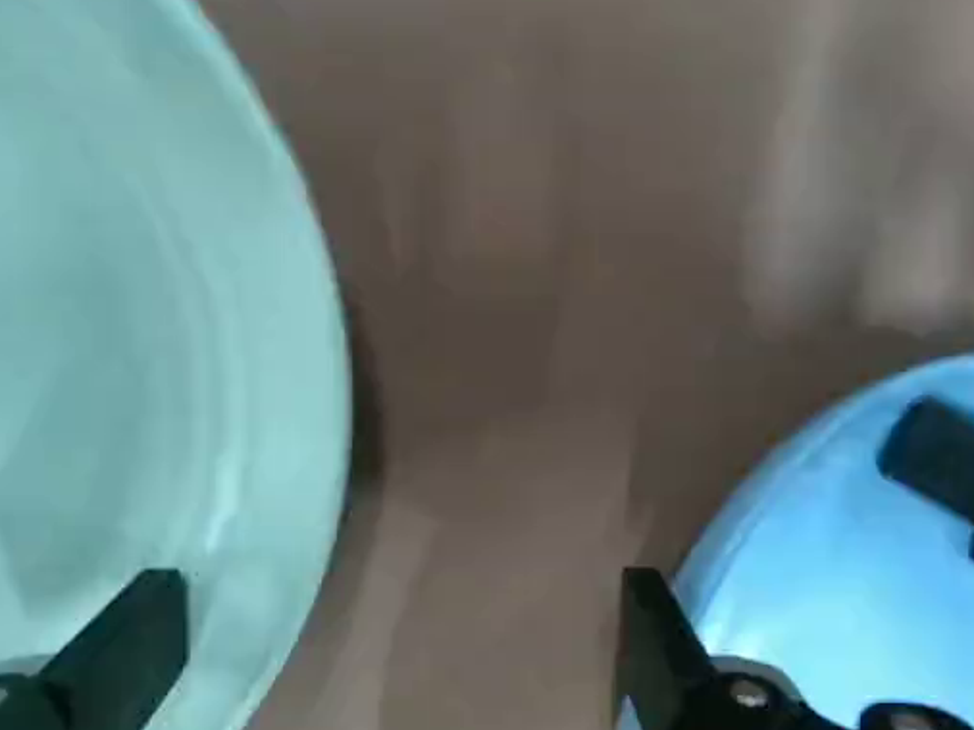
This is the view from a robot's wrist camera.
Find the gripper displacement, left-right and up-down in the camera view, that aligns it with the green plate located at 91,384. Give it in inches. Round it. Leave out the unit. Use signs: + is right and down.
(-2, -2)
